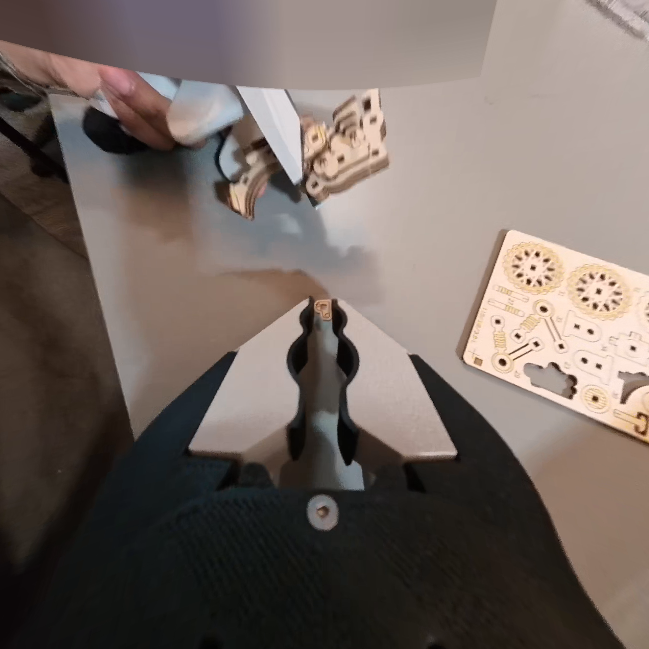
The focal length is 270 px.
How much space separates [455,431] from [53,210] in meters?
1.516

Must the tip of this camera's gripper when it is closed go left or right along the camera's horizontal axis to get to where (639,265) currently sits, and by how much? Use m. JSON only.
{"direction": "right", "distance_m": 0.185}

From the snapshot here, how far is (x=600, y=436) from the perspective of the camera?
5.42 inches

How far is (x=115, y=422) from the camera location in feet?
0.564

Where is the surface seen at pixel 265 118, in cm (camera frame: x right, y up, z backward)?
(-2.5, 8.9, -11.7)

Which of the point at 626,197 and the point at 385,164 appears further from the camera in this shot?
the point at 626,197

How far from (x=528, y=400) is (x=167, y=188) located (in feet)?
0.867

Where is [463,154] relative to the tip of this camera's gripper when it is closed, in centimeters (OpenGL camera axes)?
(9.6, 10.3, -3.6)

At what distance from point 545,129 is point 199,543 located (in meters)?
0.285

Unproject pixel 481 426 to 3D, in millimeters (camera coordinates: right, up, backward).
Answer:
(40, -26, -70)

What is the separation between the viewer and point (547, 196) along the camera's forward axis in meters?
0.176

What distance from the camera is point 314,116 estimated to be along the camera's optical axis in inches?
8.06

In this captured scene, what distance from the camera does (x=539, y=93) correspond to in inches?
7.82

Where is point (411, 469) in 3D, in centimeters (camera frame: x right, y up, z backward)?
(2.0, -3.3, -6.2)

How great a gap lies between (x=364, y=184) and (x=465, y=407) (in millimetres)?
163

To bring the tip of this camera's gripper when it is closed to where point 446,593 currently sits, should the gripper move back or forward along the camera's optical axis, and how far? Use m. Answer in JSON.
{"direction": "back", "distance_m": 0.112}

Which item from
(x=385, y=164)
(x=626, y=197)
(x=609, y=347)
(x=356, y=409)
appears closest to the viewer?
(x=356, y=409)

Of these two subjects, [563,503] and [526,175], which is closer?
[563,503]

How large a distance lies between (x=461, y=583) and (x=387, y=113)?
0.255 metres

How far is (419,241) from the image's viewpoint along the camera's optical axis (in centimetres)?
17.3

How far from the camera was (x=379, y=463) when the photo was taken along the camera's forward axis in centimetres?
6.9

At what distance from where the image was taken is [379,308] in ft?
0.533

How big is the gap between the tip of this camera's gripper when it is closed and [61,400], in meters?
0.165

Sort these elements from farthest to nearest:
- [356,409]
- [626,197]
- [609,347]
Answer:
[626,197] → [609,347] → [356,409]

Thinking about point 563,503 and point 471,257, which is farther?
point 471,257

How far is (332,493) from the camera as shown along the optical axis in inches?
2.09
